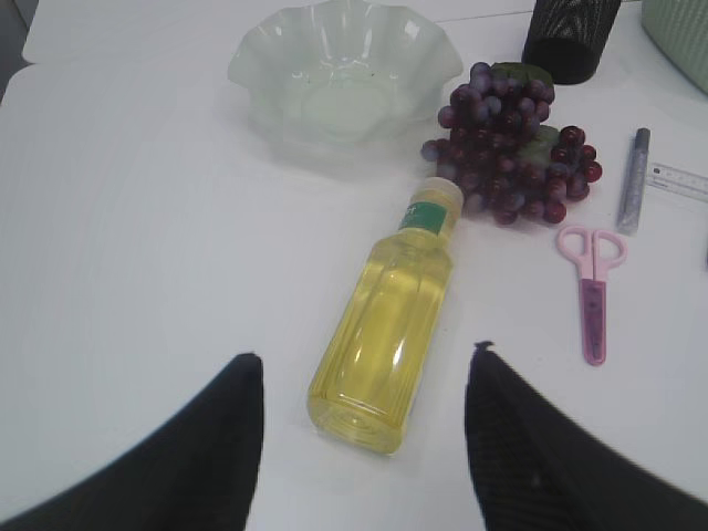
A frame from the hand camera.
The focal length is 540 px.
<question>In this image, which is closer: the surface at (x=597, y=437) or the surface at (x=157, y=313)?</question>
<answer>The surface at (x=597, y=437).</answer>
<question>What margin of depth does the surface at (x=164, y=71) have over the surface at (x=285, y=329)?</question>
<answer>Approx. 0.199 metres.</answer>
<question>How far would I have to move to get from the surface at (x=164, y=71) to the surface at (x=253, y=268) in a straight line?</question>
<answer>Approx. 0.294 metres.</answer>
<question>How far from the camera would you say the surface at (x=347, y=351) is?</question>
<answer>Approx. 0.328 metres.</answer>
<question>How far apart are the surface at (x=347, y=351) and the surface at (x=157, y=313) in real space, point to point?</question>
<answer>Approx. 0.163 metres.</answer>
